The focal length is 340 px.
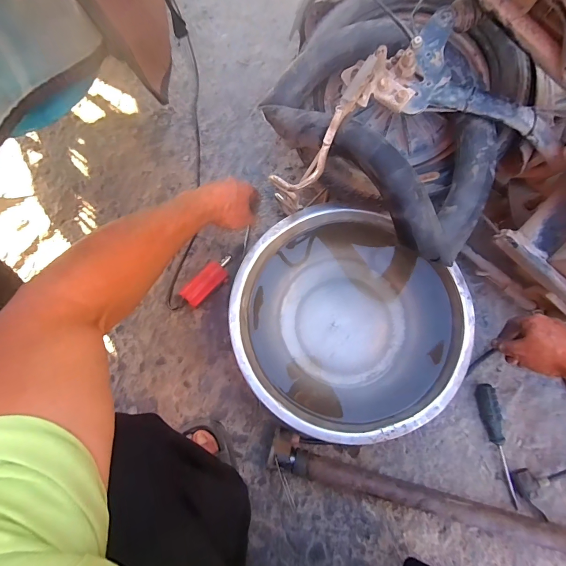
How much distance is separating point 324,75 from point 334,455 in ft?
1.97

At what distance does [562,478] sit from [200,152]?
882 millimetres

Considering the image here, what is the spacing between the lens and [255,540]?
21.72 inches

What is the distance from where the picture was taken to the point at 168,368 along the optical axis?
2.036 feet

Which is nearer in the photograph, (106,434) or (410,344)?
(106,434)

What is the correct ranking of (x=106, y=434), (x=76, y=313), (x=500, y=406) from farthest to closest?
(x=500, y=406), (x=76, y=313), (x=106, y=434)

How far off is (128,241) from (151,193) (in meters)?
0.42

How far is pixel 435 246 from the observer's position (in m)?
0.42

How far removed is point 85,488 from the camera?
0.17m

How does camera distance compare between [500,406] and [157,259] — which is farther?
[500,406]

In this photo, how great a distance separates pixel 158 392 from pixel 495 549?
59.9cm

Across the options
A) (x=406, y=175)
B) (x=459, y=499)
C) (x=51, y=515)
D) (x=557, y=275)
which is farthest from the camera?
(x=459, y=499)

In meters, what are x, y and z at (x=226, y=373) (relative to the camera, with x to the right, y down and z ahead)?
(-0.101, 0.164, 0.622)

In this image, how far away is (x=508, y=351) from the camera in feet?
1.64

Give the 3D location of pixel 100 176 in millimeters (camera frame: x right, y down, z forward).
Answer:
(-387, -227, 721)

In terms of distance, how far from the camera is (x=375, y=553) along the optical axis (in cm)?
55.2

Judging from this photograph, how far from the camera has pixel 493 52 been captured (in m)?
0.49

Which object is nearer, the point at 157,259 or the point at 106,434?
the point at 106,434

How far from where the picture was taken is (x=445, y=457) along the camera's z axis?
1.902 feet

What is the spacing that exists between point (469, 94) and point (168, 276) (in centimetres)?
56.2

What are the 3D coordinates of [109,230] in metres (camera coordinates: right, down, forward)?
(-0.161, -0.048, 0.316)

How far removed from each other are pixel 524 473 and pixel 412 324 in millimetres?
289

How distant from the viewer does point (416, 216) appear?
408 mm
